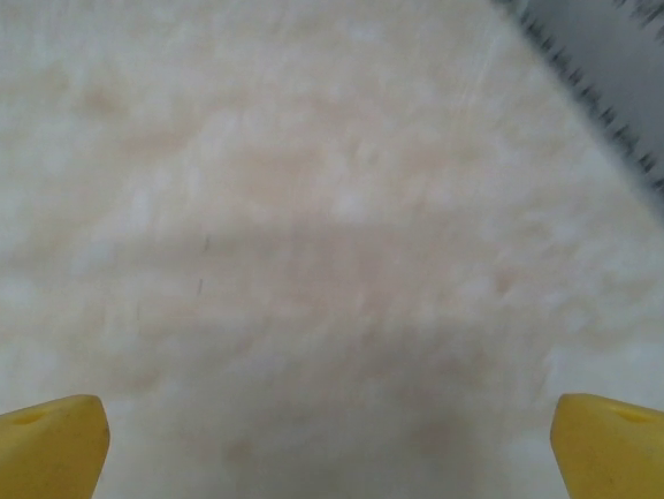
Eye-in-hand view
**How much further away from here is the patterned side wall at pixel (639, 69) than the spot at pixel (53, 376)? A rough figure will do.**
17 cm

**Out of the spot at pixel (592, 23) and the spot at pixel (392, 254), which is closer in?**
the spot at pixel (392, 254)

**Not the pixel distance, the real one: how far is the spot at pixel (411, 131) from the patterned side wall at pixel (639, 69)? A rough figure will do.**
21 cm

